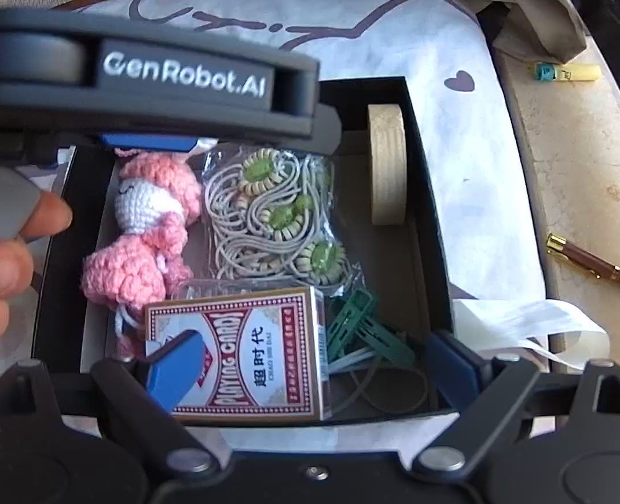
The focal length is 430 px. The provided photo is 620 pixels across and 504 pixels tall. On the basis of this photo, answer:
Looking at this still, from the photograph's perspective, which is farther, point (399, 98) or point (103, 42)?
point (399, 98)

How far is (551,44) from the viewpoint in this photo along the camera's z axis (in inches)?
13.42

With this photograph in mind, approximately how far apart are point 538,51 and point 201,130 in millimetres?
416

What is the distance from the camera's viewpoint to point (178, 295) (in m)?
0.222

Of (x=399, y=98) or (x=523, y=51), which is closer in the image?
(x=399, y=98)

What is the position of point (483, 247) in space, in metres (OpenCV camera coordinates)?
(0.107, -0.002, 0.252)

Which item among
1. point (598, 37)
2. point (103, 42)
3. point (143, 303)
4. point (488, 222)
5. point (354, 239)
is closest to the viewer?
point (103, 42)

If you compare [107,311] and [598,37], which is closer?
[107,311]

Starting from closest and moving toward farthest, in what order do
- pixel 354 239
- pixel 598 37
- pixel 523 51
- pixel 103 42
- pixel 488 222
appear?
pixel 103 42
pixel 354 239
pixel 488 222
pixel 598 37
pixel 523 51

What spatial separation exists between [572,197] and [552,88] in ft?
0.418

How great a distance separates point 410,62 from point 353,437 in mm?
271

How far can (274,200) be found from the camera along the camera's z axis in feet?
0.781

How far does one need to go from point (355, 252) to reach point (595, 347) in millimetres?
151

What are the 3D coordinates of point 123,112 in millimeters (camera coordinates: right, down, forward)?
(-33, -24, 68)

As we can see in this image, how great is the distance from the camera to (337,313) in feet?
0.680

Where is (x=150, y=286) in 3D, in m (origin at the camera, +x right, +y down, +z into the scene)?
(-0.082, 0.018, 0.211)

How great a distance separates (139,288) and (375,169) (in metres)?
0.131

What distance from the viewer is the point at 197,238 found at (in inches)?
9.77

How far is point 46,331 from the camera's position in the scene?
7.32 inches

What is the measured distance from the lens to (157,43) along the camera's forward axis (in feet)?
0.222

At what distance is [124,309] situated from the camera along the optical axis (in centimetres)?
21.2

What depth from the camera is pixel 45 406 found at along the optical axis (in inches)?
2.55

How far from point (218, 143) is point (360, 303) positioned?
0.133m
